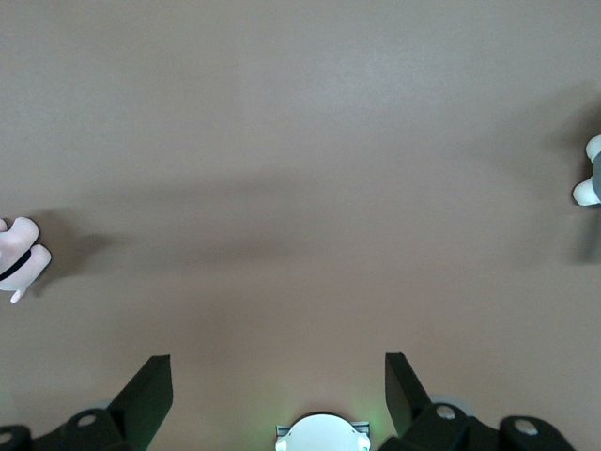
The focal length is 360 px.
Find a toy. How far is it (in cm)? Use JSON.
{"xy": [23, 262], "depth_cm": 59.0}
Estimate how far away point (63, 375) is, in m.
0.703
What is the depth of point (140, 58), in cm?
54.4
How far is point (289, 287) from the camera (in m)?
0.641
